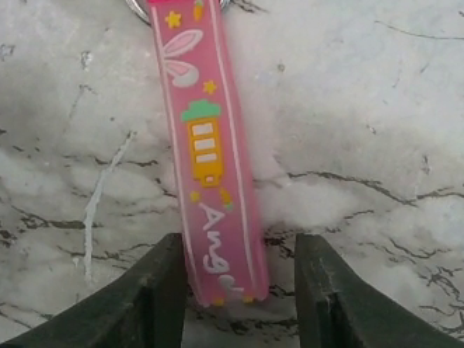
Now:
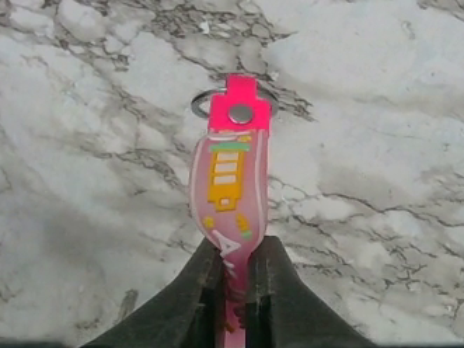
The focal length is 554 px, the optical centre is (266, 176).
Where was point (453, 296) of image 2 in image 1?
out of view
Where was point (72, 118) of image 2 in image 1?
out of view
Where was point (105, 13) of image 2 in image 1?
out of view
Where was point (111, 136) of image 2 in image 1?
out of view
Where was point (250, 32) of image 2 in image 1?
out of view
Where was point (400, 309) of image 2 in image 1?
out of view
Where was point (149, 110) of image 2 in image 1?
out of view
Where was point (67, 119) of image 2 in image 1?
out of view
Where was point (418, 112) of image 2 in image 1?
out of view
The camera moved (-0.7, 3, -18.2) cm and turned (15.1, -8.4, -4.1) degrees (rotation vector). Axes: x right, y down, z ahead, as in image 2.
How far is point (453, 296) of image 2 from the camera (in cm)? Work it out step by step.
In image 1: out of view, so can't triangulate
Depth ~ 31.3 cm
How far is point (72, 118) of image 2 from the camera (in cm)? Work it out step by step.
In image 1: out of view, so can't triangulate
Depth ~ 34.9 cm
